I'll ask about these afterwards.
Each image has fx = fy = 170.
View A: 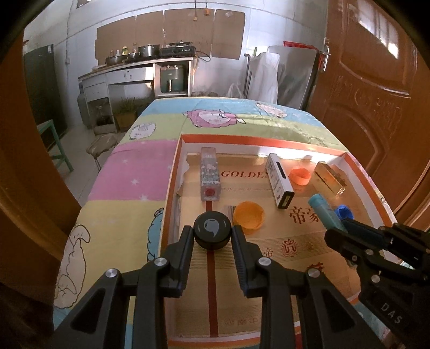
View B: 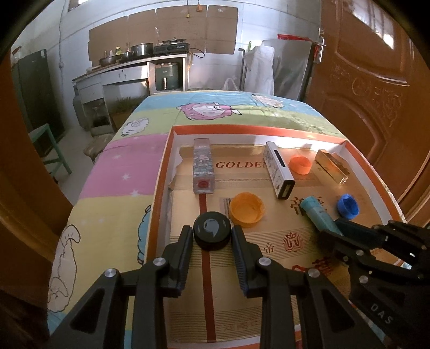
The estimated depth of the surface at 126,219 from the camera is 14.0 cm.
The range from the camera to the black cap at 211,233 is 11.8 cm.
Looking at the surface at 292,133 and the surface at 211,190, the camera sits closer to the surface at 211,190.
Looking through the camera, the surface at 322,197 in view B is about 16.2 cm away.
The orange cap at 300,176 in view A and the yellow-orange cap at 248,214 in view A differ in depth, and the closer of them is the yellow-orange cap.
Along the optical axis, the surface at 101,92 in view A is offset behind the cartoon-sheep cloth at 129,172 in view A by 96.4 cm.
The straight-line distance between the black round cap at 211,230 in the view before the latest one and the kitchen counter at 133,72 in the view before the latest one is 160.0 cm.
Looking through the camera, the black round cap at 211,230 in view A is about 12.0 cm away.
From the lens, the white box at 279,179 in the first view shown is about 16.7 cm away.
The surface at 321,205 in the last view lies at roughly 15.4 cm from the camera.
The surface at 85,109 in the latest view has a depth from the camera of 124.4 cm.
